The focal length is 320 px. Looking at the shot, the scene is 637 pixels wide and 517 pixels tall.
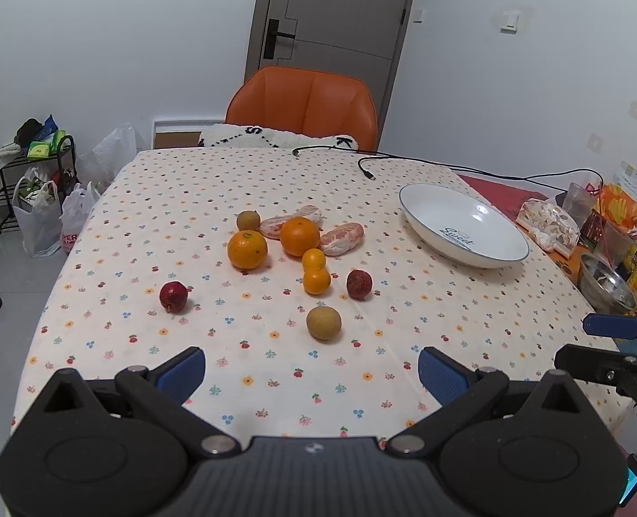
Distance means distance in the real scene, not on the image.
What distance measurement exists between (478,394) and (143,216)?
1.262 feet

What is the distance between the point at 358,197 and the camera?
1.597 feet

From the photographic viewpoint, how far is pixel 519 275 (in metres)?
0.394

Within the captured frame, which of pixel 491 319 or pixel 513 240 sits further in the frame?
pixel 513 240

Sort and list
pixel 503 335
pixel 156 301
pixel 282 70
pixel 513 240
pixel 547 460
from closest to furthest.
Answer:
pixel 547 460 → pixel 156 301 → pixel 503 335 → pixel 513 240 → pixel 282 70

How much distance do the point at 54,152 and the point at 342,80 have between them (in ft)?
4.786

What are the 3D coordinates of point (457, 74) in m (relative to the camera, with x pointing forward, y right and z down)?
(1.226, 0.642, -0.863)

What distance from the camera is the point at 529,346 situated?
28.1 centimetres

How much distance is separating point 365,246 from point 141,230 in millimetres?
259

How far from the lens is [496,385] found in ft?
0.260

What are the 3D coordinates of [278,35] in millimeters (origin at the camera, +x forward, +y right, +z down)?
(1406, -205, -1186)

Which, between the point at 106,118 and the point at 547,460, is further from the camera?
the point at 106,118

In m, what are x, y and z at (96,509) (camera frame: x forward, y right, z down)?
(0.031, -0.037, 0.041)

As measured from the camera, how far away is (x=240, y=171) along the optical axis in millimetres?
500

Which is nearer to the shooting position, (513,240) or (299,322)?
(299,322)

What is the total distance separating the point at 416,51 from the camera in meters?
1.478

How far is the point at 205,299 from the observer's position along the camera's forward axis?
26.2 cm

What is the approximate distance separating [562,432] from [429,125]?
1675 millimetres

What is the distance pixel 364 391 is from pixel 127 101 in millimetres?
1830

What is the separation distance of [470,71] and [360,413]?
4.879 ft

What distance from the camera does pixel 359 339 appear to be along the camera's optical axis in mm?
256

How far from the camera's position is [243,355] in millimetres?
224

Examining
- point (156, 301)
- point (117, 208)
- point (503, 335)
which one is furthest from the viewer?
point (117, 208)
